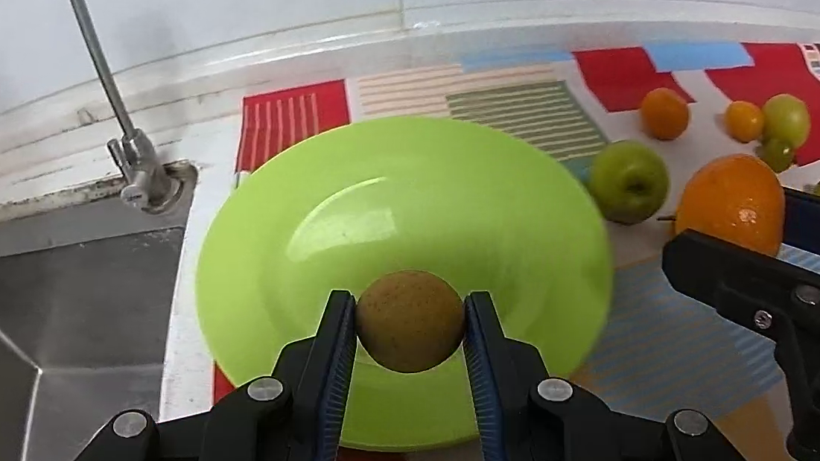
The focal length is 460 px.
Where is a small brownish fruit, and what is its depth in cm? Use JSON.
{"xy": [407, 315], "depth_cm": 10.6}
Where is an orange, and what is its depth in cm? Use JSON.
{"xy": [734, 201], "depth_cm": 10.3}
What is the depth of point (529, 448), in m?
0.068
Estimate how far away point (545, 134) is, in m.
0.327
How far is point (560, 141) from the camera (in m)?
0.321
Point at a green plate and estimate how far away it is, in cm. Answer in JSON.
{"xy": [457, 201], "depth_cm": 27.5}
